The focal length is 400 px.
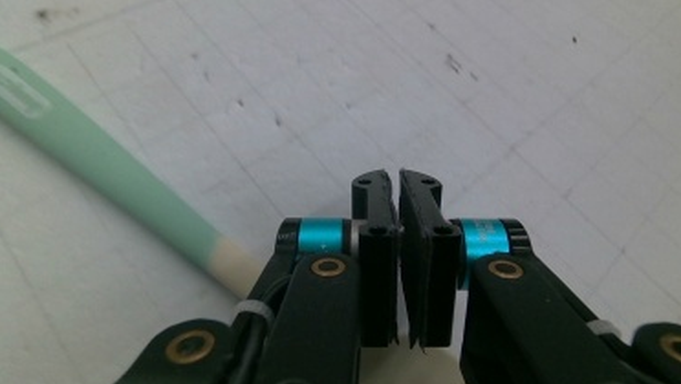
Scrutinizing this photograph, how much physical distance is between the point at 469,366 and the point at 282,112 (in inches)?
3.75

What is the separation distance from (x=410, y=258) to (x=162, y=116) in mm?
92

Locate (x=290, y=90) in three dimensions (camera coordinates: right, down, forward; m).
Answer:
(-0.017, -0.035, 0.138)

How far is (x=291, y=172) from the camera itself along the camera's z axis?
12.3 centimetres

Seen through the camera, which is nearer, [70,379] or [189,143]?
[70,379]

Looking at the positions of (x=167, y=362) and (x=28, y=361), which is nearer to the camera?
(x=167, y=362)

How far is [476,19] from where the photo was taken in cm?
16.8

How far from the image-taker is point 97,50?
0.444 ft

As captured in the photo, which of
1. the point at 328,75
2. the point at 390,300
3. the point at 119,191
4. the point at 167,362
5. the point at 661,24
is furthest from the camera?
the point at 661,24

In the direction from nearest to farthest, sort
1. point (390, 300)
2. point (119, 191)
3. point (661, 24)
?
point (390, 300), point (119, 191), point (661, 24)

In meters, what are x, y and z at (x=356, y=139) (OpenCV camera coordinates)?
(0.005, -0.017, 0.132)

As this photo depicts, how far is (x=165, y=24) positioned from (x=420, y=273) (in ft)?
0.423

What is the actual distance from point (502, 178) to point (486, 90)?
39 mm

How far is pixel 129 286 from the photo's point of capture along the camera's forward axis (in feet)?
0.338

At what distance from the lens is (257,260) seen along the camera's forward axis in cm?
11.0

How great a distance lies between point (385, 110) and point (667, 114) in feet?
0.397

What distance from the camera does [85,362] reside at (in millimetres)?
94

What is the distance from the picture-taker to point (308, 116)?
0.134 meters

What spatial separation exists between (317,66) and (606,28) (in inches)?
5.53

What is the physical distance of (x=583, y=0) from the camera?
186 millimetres

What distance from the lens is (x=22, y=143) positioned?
0.117 meters

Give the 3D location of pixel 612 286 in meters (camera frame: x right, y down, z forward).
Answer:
(0.084, 0.029, 0.120)

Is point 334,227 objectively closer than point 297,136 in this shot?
Yes
